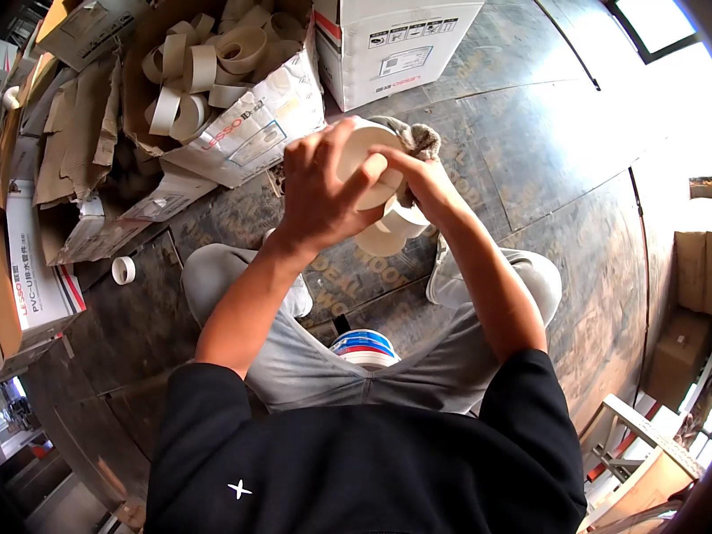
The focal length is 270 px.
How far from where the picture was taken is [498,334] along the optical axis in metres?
0.32

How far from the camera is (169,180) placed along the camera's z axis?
20.38 inches

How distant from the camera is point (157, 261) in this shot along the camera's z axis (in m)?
0.80

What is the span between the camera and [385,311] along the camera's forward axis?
0.84 meters

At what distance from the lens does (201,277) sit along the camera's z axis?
0.34 meters

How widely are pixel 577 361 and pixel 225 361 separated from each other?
1.30 metres

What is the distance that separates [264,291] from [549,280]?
15.98 inches

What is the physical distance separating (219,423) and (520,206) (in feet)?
3.24

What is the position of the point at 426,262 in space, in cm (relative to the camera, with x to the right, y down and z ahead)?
(21.5, -1.4, 82.0)

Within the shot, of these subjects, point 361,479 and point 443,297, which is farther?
point 443,297

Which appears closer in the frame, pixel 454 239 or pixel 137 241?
pixel 454 239

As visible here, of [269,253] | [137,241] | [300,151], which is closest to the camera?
[300,151]

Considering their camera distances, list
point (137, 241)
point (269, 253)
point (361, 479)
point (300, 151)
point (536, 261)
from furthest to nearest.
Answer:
1. point (137, 241)
2. point (536, 261)
3. point (269, 253)
4. point (300, 151)
5. point (361, 479)

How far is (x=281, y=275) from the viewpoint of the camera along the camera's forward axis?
0.31 m

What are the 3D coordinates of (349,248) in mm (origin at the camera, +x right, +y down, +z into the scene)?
(-18, -54, 809)

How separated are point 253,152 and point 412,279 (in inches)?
22.72

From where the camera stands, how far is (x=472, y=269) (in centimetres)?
32.2

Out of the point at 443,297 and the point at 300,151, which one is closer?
the point at 300,151

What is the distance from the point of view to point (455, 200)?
0.30 m

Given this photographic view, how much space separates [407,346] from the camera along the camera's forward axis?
856 mm

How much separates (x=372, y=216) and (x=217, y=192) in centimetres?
66.3

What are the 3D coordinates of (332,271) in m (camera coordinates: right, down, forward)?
(-0.070, 0.013, 0.824)

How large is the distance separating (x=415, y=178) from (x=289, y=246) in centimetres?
16.1
